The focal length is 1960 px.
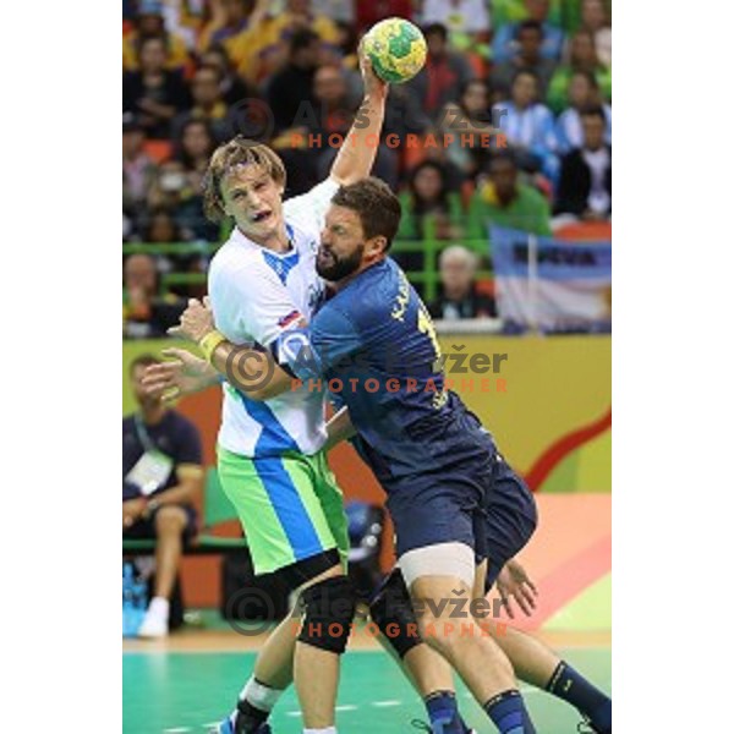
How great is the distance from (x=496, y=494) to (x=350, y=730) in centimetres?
163

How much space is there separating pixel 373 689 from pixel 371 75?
11.3 ft

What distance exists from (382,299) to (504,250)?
622 cm

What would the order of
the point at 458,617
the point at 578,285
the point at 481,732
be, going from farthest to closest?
1. the point at 578,285
2. the point at 481,732
3. the point at 458,617

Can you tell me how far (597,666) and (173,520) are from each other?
307cm

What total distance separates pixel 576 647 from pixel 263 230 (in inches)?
180

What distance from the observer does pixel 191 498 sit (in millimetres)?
12492

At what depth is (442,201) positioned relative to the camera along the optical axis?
45.7 ft

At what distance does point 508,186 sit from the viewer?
14.1 metres

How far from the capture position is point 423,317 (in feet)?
24.3

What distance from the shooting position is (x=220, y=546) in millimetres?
12523

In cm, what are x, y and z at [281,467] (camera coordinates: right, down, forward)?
(-33, 39, 755)

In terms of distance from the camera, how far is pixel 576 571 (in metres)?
12.1

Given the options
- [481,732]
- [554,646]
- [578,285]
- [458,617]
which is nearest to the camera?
[458,617]

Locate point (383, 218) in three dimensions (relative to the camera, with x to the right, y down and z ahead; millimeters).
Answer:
(61, -552, 7301)

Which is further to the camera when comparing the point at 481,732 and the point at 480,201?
the point at 480,201

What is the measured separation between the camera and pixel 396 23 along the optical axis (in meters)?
7.75

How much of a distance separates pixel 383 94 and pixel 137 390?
15.9 ft

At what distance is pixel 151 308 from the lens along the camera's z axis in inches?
521

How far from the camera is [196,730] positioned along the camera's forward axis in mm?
8570

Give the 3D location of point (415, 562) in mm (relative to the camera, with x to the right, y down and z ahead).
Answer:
(175, 708, 7133)

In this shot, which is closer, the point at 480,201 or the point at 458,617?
the point at 458,617
